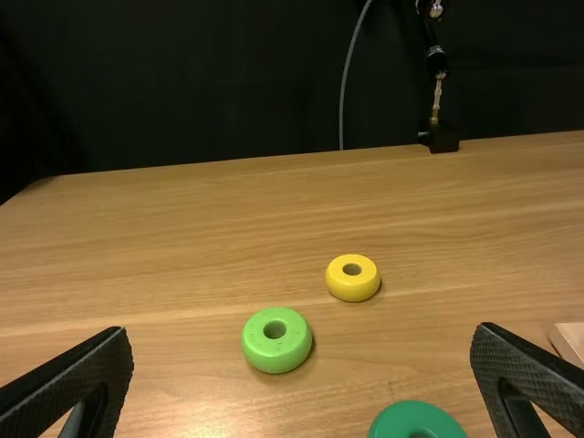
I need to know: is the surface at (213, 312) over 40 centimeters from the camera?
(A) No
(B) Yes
A

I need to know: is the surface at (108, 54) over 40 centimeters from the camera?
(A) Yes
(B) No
A

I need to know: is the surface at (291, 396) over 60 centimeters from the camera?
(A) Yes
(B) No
B

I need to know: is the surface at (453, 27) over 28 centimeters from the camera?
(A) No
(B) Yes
B

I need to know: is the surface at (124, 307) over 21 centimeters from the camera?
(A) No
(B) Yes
B

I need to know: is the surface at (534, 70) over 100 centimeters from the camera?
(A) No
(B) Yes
A

